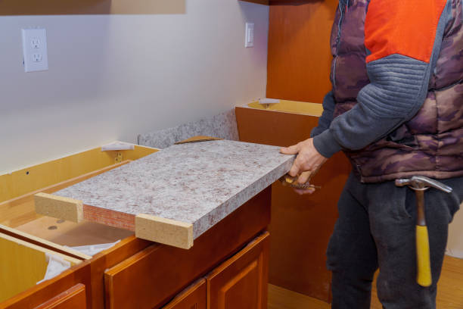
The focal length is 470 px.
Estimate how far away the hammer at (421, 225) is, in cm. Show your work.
Edge pixels: (406, 178), (429, 286)
Real span across the line of sight ~ 26.0 cm
Span in the image = sqrt((429 - 406)**2 + (286 - 178)**2) = 110 px
Depth = focal length * real span / span in the image = 470 * 26.0 / 110 = 111.1 cm
